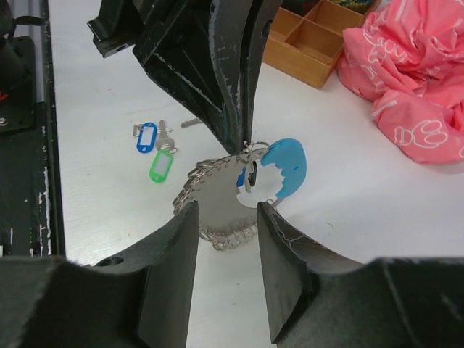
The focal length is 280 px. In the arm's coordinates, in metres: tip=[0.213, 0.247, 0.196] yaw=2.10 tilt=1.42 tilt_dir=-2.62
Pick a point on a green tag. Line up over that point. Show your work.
Green tag: at (160, 168)
Where the gripper would land: (213, 276)
Offset right in the image ≈ -0.073 m
Offset up in the image ≈ 0.133 m
Image right, in the arm's axes = (cos(yaw), sin(yaw)) = (cos(2.10), sin(2.10)) = (-0.505, 0.863)
Image up, in the arm's axes = (-sin(yaw), cos(yaw)) = (-0.863, -0.505)
Move = offset right × image right + offset up × image up = -0.073 × (-0.505, 0.863) + 0.133 × (-0.863, -0.505) = (-0.078, -0.130) m
Goal = tip + move = (0.213, 0.247) + (-0.078, -0.130) = (0.135, 0.117) m
Distance to move = √((-0.078)² + (-0.130)²) = 0.152 m
Lined up to begin with (within 0.02 m)? 0.152 ≥ 0.02, so no
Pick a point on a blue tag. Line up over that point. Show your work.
Blue tag: at (147, 137)
Where the gripper would land: (213, 276)
Offset right in the image ≈ -0.097 m
Offset up in the image ≈ 0.182 m
Image right, in the arm's axes = (cos(yaw), sin(yaw)) = (cos(2.10), sin(2.10)) = (-0.505, 0.863)
Image up, in the arm's axes = (-sin(yaw), cos(yaw)) = (-0.863, -0.505)
Move = offset right × image right + offset up × image up = -0.097 × (-0.505, 0.863) + 0.182 × (-0.863, -0.505) = (-0.108, -0.176) m
Goal = tip + move = (0.213, 0.247) + (-0.108, -0.176) = (0.105, 0.071) m
Distance to move = √((-0.108)² + (-0.176)²) = 0.206 m
Lined up to begin with (within 0.02 m)? 0.206 ≥ 0.02, so no
